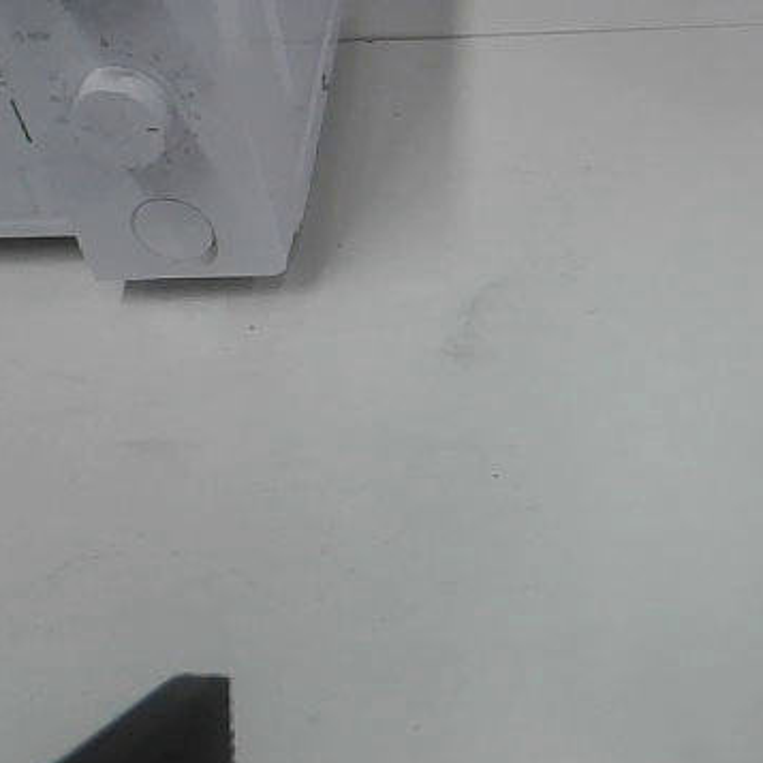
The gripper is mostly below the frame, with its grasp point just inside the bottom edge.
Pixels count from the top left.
Please report the left/right offset of the round button at pixel (122, 116) from the gripper. No need to be exact.
16 cm left

From the gripper's perspective, how far above or below its aim is the round button at pixel (122, 116)? No need to be exact.
5 cm up

